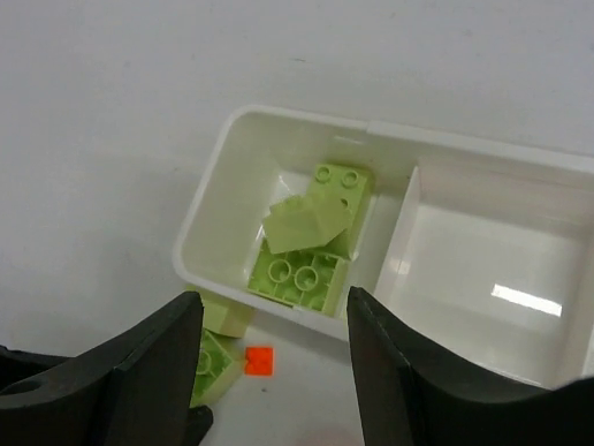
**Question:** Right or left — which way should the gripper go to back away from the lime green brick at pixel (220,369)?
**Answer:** right

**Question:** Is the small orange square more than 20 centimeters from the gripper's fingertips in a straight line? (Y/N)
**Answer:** N

